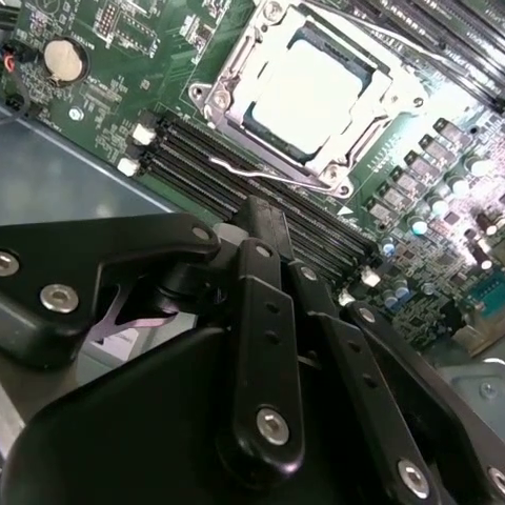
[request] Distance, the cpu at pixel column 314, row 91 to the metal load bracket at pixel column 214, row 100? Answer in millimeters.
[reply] roughly 50 mm
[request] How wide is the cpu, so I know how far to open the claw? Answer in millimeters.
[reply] roughly 45 mm
